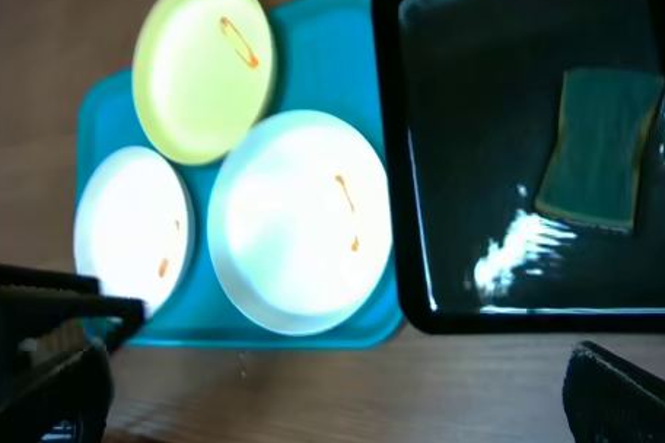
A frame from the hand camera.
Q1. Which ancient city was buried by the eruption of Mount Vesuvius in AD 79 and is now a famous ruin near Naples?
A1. Pompeii

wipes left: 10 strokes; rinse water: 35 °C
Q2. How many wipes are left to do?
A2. 10 strokes

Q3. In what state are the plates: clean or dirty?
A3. Dirty

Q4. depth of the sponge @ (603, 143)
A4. roughly 28.9 cm

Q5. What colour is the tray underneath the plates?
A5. The tray under the plates is blue.

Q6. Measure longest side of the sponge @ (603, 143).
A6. roughly 10.0 cm

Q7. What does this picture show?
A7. Three plates with orange smears sit on a blue tray beside a black tray holding a dark green sponge-like pad, all on a wooden surface.

